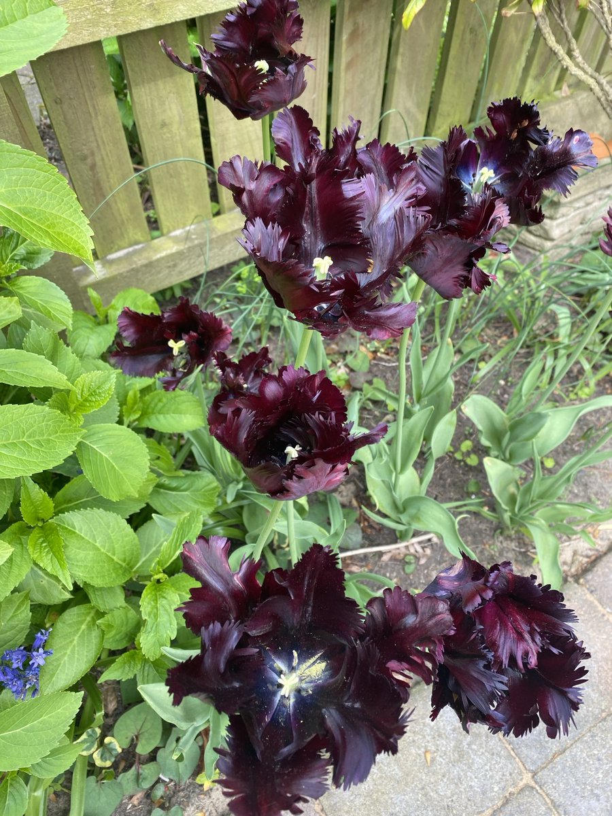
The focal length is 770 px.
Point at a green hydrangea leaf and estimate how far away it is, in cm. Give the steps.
Position in the image: (71, 648)
Edge pixels: (47, 693), (90, 605)
Size in the image = √((90 − 47)² + (693 − 605)²) = 98 px
Physical size ≈ 7.1 cm
Distance = focal length × physical size / size in the image = 770 × 7.1 / 98 = 55.8 cm
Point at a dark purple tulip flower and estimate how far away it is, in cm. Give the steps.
Position in the image: (331, 225)
Edge pixels: (279, 114), (383, 338)
Size in the image = √((383 − 279)² + (338 − 114)²) = 247 px
Physical size ≈ 13.5 cm
Distance = focal length × physical size / size in the image = 770 × 13.5 / 247 = 42.1 cm
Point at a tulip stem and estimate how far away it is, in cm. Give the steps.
Position in the image: (403, 388)
Edge pixels: (393, 486), (419, 277)
Size in the image = √((419 − 393)² + (486 − 277)²) = 211 px
Physical size ≈ 16.2 cm
Distance = focal length × physical size / size in the image = 770 × 16.2 / 211 = 59.1 cm
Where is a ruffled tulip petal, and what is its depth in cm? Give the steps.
Position in the image: (217, 583)
Edge pixels: (208, 538), (224, 621)
Size in the image = √((224 − 208)² + (621 − 538)²) = 85 px
Physical size ≈ 4.7 cm
Distance = focal length × physical size / size in the image = 770 × 4.7 / 85 = 42.6 cm
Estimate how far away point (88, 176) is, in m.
0.80
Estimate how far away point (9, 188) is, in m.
0.43
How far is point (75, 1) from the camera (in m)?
0.65
